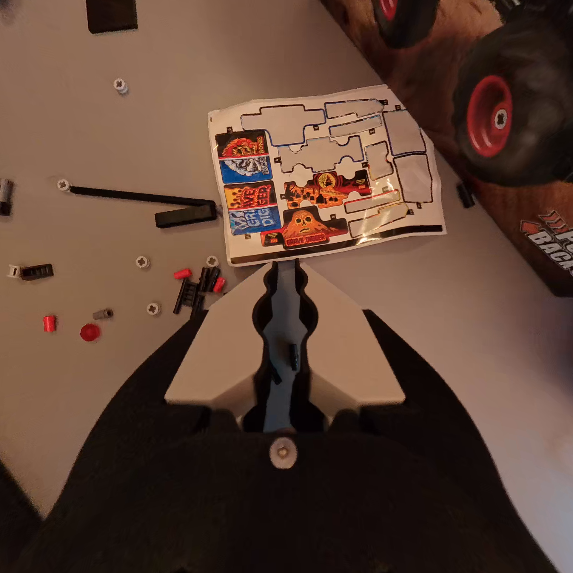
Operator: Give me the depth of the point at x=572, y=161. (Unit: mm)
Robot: 105 millimeters or so.
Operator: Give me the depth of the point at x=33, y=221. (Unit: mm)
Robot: 161 millimeters or so.
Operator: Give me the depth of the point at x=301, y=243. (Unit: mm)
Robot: 157 millimeters or so.
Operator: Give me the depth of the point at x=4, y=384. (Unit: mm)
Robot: 157 millimeters or so.
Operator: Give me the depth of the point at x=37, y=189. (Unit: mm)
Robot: 162 millimeters or so.
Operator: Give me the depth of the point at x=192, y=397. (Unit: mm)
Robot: 64 millimeters or so.
